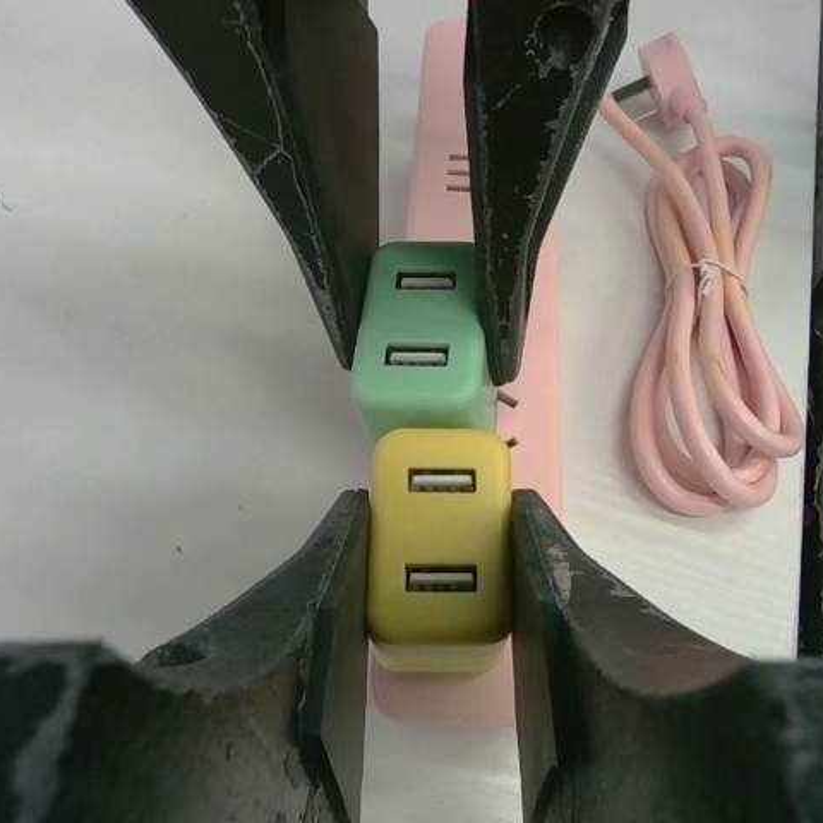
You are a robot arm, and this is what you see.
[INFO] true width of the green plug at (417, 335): 25 mm
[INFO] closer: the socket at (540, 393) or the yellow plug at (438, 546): The yellow plug
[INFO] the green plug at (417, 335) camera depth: 144 mm
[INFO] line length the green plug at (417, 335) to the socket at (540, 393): 67 mm
